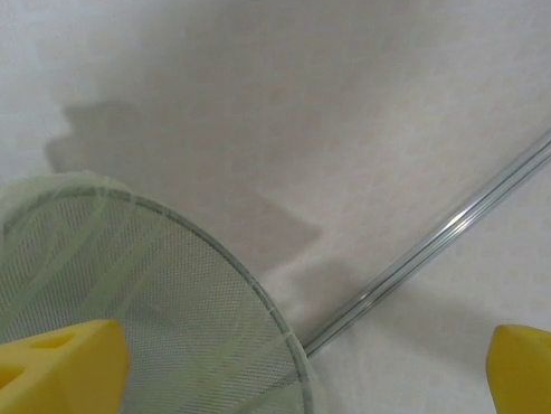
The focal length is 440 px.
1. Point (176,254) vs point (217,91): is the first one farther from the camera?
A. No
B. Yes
A
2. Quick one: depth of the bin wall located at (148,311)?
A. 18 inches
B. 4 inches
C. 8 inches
A
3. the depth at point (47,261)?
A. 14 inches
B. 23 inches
A
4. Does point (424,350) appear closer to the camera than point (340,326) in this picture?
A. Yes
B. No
A
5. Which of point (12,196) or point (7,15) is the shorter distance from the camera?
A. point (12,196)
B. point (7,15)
A
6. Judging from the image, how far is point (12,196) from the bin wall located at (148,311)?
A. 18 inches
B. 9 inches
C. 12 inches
B
